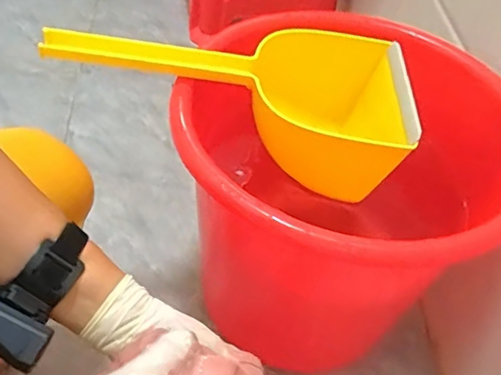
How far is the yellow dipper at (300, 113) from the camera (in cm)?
53.2
